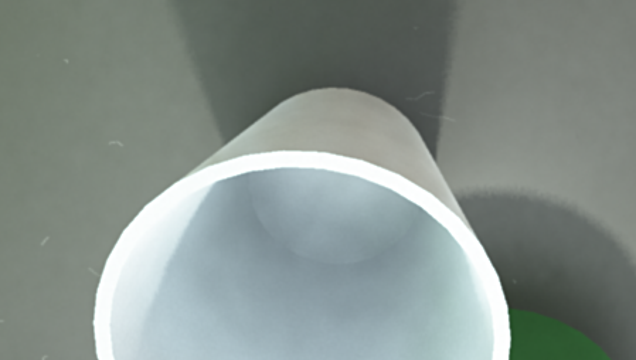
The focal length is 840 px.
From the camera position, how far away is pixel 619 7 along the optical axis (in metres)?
0.234

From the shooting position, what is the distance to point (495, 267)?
0.267m

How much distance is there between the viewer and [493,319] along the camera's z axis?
0.548ft

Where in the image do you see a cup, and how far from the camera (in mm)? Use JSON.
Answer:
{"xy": [306, 312], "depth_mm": 245}

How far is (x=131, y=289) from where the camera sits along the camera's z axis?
0.600 feet

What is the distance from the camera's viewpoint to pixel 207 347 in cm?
21.3
